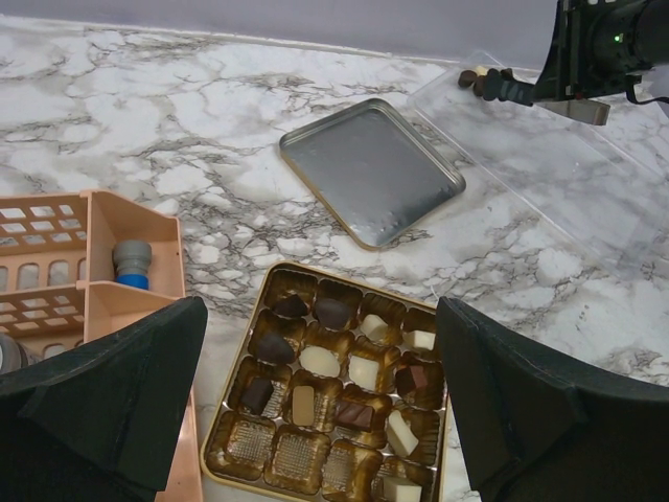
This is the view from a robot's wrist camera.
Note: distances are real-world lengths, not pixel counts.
Going straight from pixel 55,478 to pixel 407,179 covers 49 centimetres.
The real-world distance between pixel 638,333 and pixel 336,175 is approximately 42 centimetres.
The 3D distance between pixel 262,299 and pixel 58,54 comes to 43 centimetres.
When pixel 336,175 and pixel 262,299 are compared by distance to the camera, the closer is pixel 262,299.
Ranking pixel 638,333 and pixel 66,481 by depth, the farther comes out as pixel 638,333.
Looking through the camera, pixel 55,478 is about 7 centimetres away.
